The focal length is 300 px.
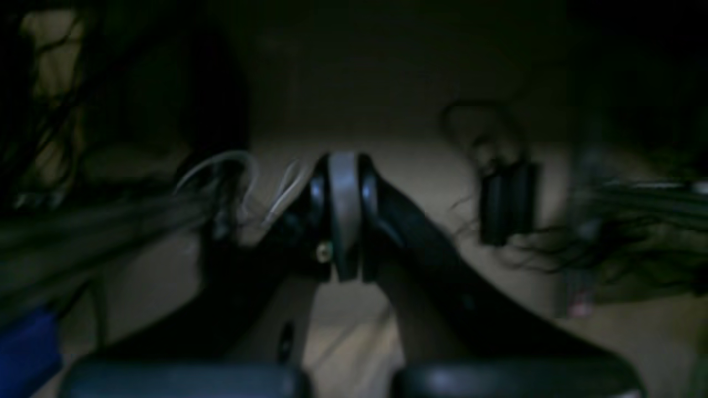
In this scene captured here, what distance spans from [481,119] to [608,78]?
0.241 m

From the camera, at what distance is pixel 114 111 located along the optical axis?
1.462 ft

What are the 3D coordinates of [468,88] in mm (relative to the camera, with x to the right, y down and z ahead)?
(189, -185, 504)

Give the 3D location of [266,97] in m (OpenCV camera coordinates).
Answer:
(-0.137, -0.159, 0.472)

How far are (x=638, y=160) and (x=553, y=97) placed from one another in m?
0.213

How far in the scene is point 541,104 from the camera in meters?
0.518

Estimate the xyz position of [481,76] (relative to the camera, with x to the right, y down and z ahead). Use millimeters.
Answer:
(210, -205, 503)

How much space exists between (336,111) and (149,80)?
0.921 ft

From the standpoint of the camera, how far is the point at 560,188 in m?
0.541

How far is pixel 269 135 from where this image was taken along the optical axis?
48.1cm

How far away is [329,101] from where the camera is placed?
0.483 meters

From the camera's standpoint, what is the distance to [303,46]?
46.6cm

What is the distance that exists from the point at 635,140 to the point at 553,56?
8.80 inches

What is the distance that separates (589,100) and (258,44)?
0.564m

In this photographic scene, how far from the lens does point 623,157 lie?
548 mm

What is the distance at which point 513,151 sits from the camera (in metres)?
0.530

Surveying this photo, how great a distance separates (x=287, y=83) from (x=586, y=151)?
529 millimetres

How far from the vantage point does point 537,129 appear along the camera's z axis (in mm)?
523
